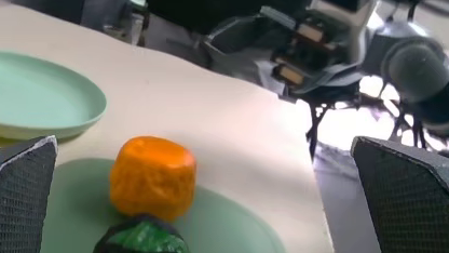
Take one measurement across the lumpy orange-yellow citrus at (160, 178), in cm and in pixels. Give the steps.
Real span ≈ 6.3 cm
Edge pixels: (112, 170), (195, 185)
Span in pixels = √((195 − 112)² + (185 − 170)²) = 84 px
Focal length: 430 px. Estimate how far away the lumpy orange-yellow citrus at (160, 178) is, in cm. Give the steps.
Distance = focal length × real span ÷ span in pixels = 430 × 6.3 ÷ 84 = 32.2 cm
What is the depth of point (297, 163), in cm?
52.9
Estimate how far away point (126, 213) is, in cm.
31.4
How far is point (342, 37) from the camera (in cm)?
33.8
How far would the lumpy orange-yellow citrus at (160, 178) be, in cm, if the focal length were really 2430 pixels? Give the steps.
Distance = focal length × real span ÷ span in pixels = 2430 × 6.3 ÷ 84 = 182.2 cm
